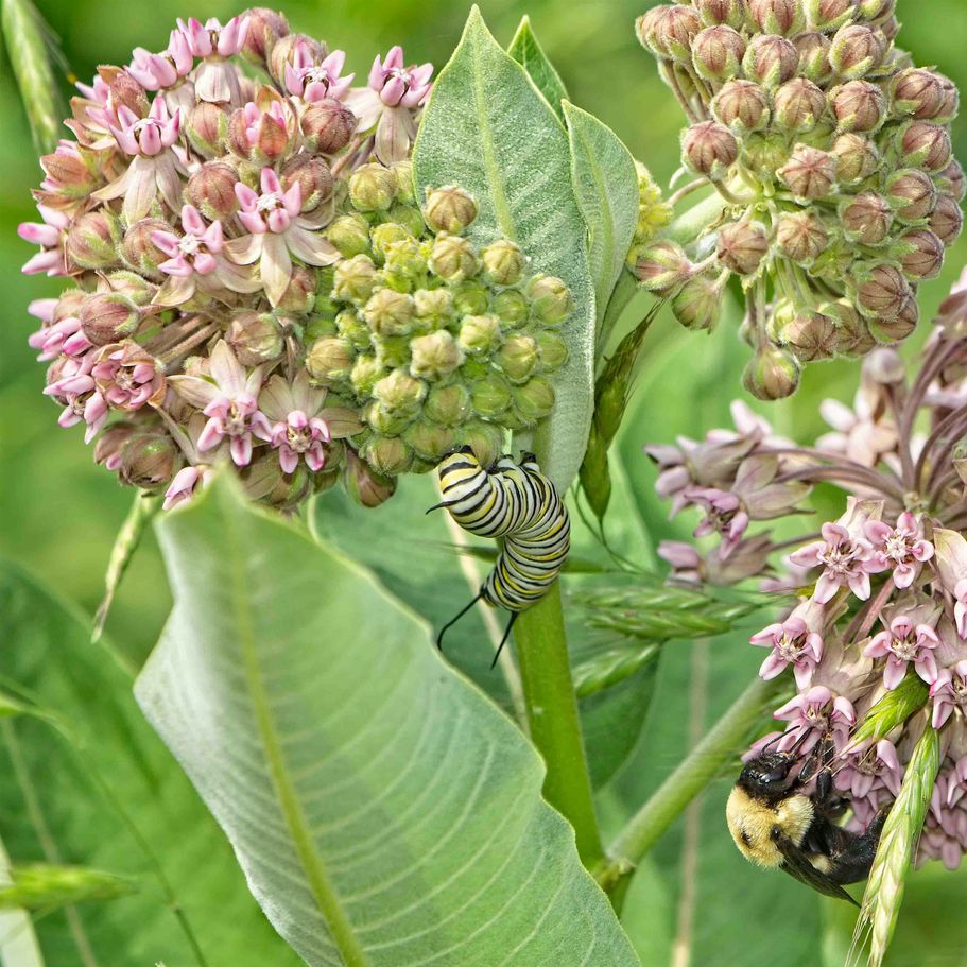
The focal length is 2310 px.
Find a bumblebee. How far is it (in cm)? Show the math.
Position in the image: (797, 826)
Edge pixels: (738, 779), (865, 877)
Size in pixels = √((865 − 738)² + (877 − 779)²) = 160 px
Actual size ≈ 2.0 cm
Distance = focal length × actual size / size in pixels = 2310 × 2.0 / 160 = 28.9 cm
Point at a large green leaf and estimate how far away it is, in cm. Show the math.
Position in the image: (516, 203)
Edge pixels: (473, 7), (573, 478)
Size in pixels = √((573 − 473)² + (478 − 7)²) = 481 px
Actual size ≈ 5.4 cm
Distance = focal length × actual size / size in pixels = 2310 × 5.4 / 481 = 25.9 cm
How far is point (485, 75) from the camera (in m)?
0.257
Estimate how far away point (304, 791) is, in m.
0.231
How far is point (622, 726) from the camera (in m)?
0.324
